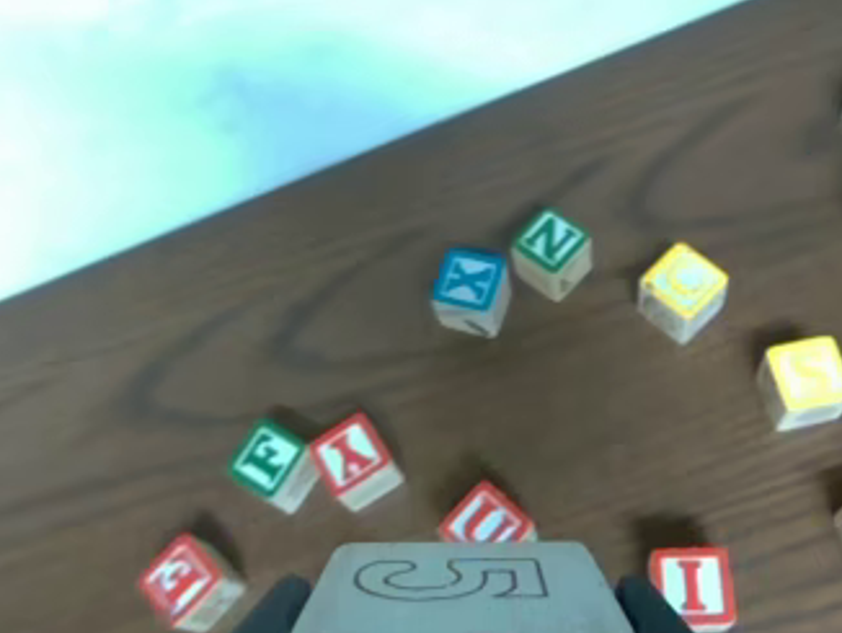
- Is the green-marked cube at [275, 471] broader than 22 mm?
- yes
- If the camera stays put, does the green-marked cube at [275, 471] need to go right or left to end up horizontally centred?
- right
